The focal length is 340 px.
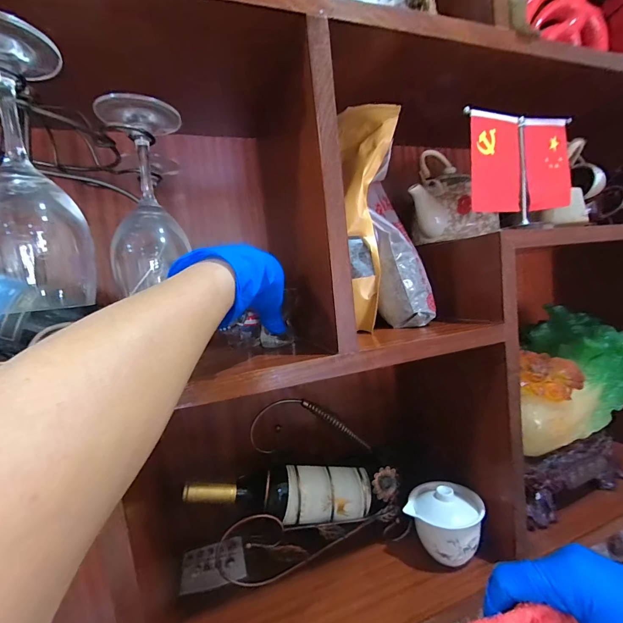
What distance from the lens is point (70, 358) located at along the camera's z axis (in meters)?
0.13

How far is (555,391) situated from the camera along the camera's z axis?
46.3 centimetres

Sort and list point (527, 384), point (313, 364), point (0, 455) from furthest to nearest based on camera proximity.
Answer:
point (527, 384), point (313, 364), point (0, 455)

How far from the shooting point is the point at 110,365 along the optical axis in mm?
134

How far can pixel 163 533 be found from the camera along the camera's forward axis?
1.464 feet

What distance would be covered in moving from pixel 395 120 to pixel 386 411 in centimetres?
44.0

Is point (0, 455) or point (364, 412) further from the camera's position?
point (364, 412)

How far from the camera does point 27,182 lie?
231mm

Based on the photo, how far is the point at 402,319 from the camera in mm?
404

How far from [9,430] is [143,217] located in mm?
236

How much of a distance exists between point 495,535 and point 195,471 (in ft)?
1.37

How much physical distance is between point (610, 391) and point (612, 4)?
62.4 centimetres

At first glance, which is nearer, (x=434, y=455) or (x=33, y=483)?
(x=33, y=483)

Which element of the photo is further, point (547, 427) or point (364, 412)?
point (364, 412)

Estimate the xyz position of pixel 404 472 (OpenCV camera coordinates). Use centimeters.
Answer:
(15.8, 27.2, 56.2)

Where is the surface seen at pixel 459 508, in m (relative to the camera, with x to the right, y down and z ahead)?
(0.187, 0.248, 0.417)

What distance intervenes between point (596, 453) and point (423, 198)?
0.47m

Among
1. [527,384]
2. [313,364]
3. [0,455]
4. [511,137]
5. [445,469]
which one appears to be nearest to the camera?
[0,455]

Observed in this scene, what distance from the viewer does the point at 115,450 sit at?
0.408 ft

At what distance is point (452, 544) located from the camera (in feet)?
1.29

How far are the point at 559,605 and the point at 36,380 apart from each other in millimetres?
288

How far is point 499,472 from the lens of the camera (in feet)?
1.34

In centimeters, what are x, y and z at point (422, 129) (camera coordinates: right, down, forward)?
(19.3, -31.3, 58.5)
